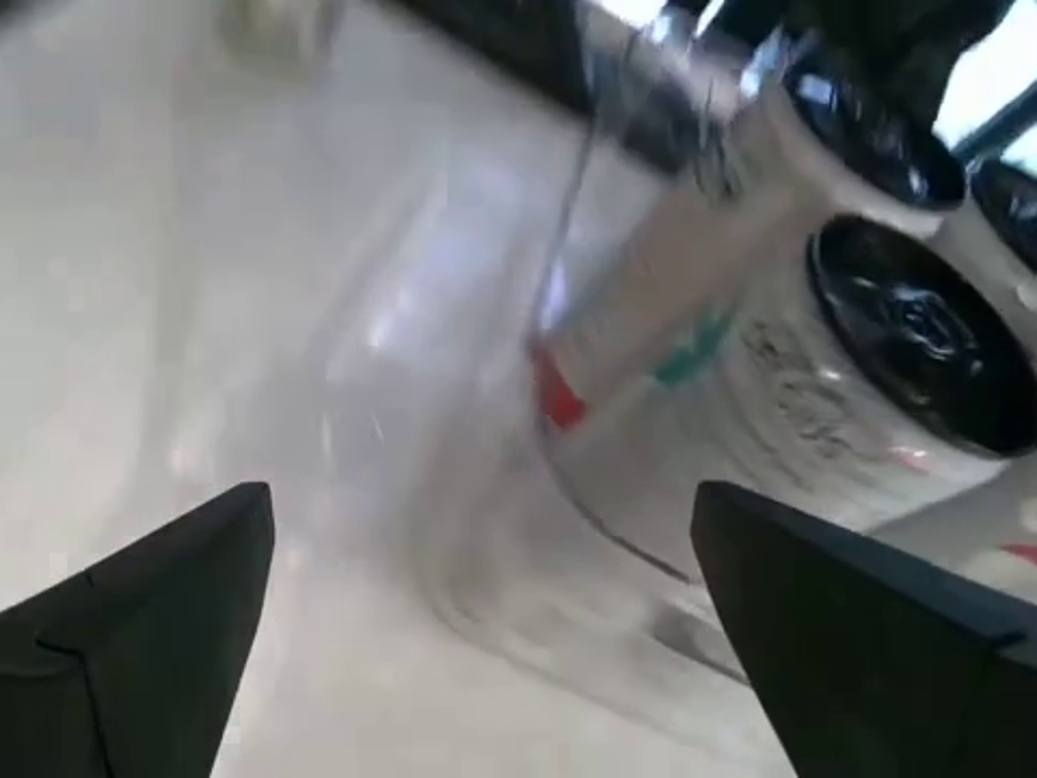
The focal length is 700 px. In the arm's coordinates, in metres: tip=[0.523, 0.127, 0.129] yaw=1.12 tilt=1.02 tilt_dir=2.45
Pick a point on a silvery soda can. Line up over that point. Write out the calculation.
Silvery soda can: at (817, 154)
Going straight down, the gripper lands at: (302, 688)
Error right in the image ~ 0.069 m
Error up in the image ~ 0.085 m
Image right, in the arm's axes = (cos(yaw), sin(yaw)) = (cos(1.12), sin(1.12)) = (0.436, 0.900)
Image up, in the arm's axes = (-sin(yaw), cos(yaw)) = (-0.900, 0.436)
Move = error right * image right + error up * image up = 0.069 * (0.436, 0.900) + 0.085 * (-0.900, 0.436) = (-0.046, 0.099) m
New position = tip + move = (0.523, 0.127) + (-0.046, 0.099) = (0.477, 0.226) m
Length of the move = sqrt((-0.046)**2 + 0.099**2) = 0.109 m
Lined up already (within 0.02 m)? 0.109 >= 0.02, so no
